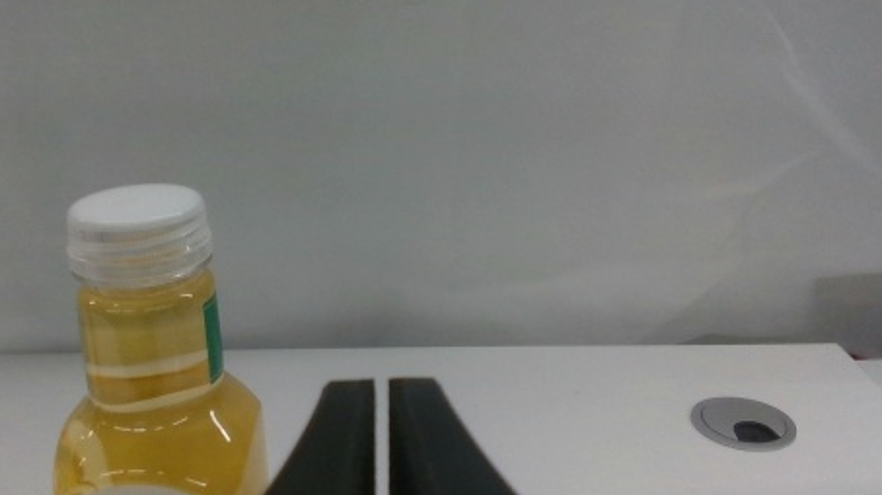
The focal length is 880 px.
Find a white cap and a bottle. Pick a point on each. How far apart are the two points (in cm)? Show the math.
White cap: pixel (141, 234), depth ~ 23.4 cm
Bottle: pixel (162, 451), depth ~ 24.6 cm
Offset across the image ~ 6.1 cm
Depth offset = 24.6 - 23.4 = 1.2 cm
Distance = sqrt(offset across the image**2 + depth offset**2) = sqrt(6.1**2 + 1.2**2) = 6.2 cm
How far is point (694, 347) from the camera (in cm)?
59.0
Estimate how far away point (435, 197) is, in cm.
57.5
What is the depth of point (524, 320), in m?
0.612
